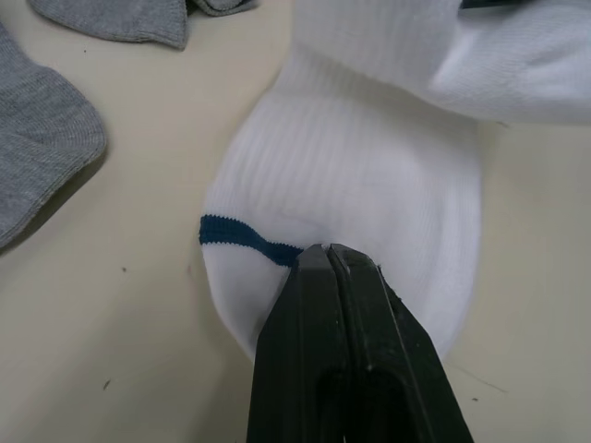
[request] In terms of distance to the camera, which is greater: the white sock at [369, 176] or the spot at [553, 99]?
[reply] white sock at [369, 176]
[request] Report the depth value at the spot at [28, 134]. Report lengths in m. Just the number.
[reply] 0.12
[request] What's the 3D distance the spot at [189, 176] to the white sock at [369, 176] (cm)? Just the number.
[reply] 6
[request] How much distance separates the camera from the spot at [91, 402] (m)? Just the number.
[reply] 0.08
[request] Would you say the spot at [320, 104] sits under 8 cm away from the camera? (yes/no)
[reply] no
